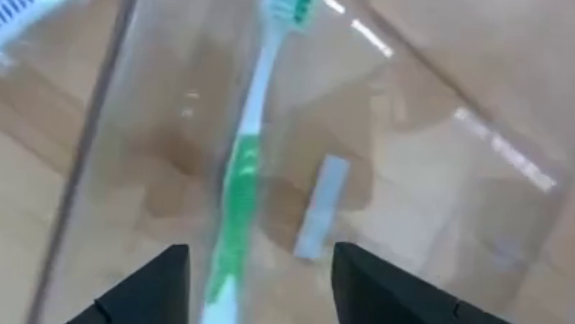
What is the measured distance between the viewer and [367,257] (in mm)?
99

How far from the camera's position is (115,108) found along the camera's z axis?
0.156m

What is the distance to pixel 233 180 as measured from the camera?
0.161 m

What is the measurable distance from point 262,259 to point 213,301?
0.077 feet

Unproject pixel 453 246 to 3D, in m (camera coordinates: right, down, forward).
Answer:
(0.061, 0.032, 0.182)

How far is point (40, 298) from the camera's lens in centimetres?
16.3

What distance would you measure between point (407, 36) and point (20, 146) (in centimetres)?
13.8

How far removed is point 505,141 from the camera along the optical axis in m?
0.177

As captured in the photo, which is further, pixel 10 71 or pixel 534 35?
pixel 534 35

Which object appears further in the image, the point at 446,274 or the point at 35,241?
the point at 446,274

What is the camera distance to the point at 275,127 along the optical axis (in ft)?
0.540

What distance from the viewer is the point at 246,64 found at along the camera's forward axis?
160 millimetres

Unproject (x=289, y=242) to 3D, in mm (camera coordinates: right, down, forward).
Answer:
(0, 30, 172)

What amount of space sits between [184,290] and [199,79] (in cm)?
8.7

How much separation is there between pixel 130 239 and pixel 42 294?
0.040 m

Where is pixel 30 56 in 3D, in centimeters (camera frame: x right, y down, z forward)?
(-8.6, -3.5, 14.9)

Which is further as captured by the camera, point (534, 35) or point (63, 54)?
point (534, 35)

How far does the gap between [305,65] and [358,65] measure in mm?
18

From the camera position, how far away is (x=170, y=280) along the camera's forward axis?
0.081 m

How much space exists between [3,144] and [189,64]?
0.071 metres

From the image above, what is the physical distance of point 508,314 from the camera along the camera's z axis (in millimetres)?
190
